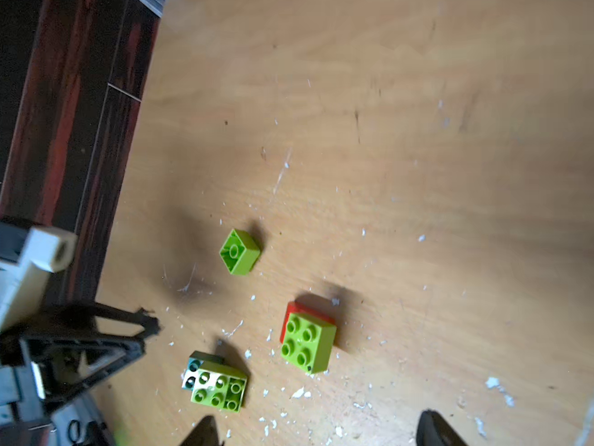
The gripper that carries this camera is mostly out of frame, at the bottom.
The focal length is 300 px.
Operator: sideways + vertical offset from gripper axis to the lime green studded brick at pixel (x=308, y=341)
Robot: Left 0.004 m and down 0.054 m.
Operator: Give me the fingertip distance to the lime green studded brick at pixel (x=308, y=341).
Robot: 0.114 m.
